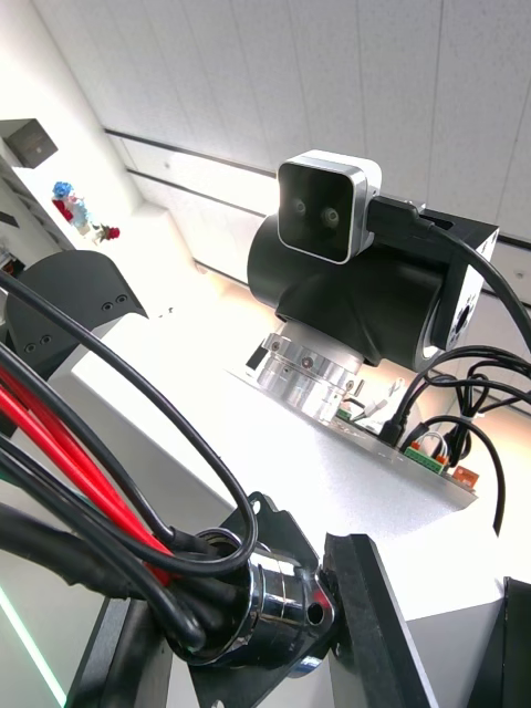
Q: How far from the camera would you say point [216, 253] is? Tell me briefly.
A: It's about 3258 millimetres away.
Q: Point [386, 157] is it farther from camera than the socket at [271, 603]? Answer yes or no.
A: yes
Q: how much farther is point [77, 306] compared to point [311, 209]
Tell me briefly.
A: by 100 millimetres
